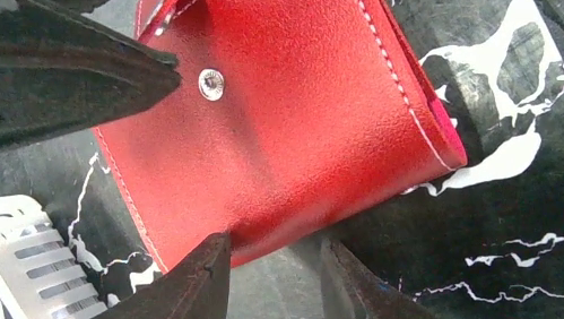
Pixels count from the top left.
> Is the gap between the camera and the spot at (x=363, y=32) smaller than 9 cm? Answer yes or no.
no
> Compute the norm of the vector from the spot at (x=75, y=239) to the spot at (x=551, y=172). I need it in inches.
7.3 in
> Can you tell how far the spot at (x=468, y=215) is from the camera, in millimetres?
129 mm
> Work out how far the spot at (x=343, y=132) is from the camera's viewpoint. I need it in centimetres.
12.1 cm
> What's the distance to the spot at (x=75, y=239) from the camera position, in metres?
0.212 m
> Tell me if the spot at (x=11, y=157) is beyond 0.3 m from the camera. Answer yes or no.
no
